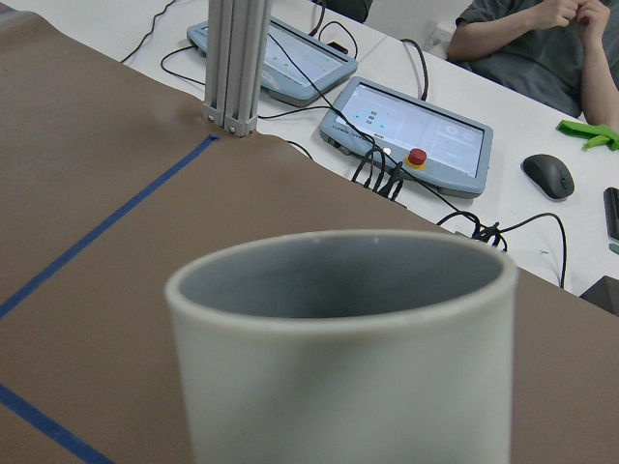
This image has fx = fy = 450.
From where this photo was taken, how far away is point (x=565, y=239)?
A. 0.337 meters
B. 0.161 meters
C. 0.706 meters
C.
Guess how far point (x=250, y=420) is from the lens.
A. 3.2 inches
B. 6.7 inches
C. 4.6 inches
A.
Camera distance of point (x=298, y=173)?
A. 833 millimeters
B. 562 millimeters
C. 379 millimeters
B.
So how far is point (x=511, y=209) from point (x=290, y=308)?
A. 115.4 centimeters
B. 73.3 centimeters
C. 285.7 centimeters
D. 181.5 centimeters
B.
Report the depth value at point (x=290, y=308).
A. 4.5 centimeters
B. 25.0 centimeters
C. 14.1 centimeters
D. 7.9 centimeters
C.
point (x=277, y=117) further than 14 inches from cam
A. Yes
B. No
A.
